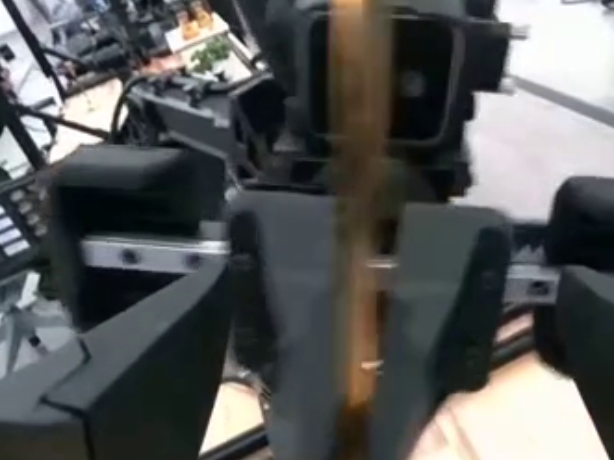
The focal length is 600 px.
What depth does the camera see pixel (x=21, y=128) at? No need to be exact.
188 cm or so.
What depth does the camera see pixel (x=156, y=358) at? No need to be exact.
8 cm or so.
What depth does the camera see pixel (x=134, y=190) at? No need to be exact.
18 cm or so.
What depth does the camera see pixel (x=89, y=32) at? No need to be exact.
283 cm or so.
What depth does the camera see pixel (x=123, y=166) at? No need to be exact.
19 cm or so.
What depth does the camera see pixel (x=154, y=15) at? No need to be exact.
267 cm or so.
